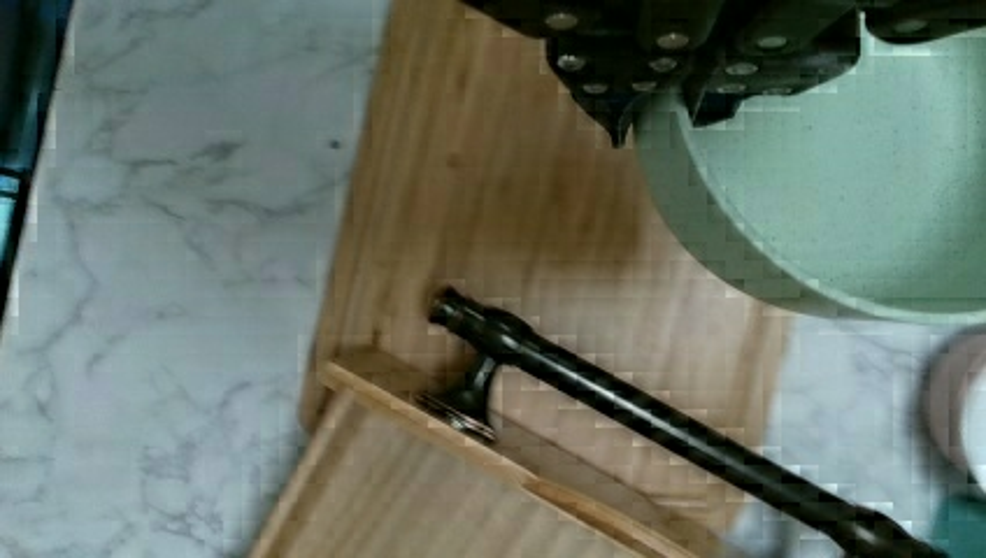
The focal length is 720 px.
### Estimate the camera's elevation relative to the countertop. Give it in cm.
48.2

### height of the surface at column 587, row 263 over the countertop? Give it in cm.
1.6

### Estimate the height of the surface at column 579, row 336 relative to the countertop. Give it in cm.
1.5

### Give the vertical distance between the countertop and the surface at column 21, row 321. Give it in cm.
0.0

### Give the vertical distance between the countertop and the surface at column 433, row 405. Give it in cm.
10.9

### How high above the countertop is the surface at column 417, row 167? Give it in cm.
1.8

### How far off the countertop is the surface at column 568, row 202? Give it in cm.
1.7

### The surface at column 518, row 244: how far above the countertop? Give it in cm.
1.6

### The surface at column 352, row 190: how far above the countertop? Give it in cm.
1.8

